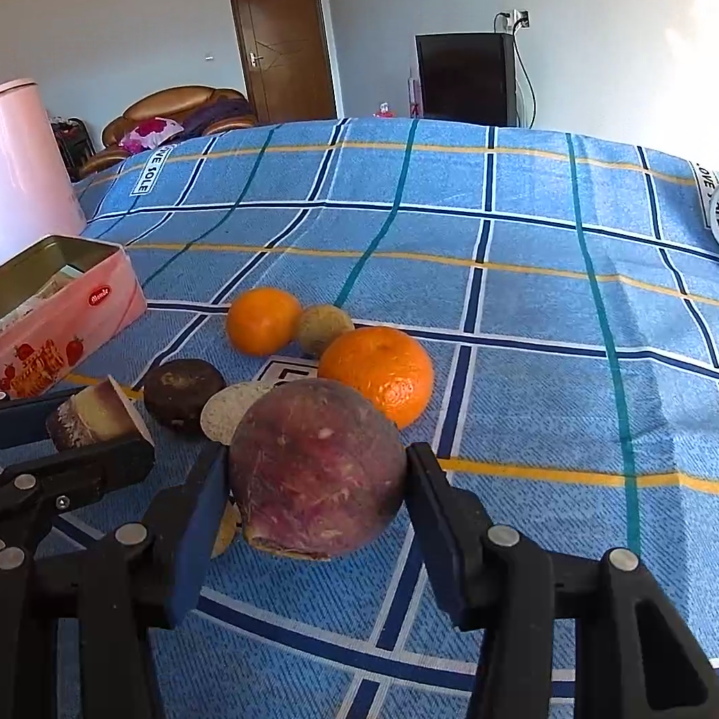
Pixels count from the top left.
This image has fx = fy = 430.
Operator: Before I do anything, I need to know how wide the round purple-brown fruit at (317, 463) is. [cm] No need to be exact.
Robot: 4
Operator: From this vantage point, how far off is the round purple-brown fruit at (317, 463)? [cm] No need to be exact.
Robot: 9
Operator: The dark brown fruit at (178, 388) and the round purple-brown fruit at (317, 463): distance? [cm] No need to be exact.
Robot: 10
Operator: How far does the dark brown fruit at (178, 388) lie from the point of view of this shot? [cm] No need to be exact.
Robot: 18
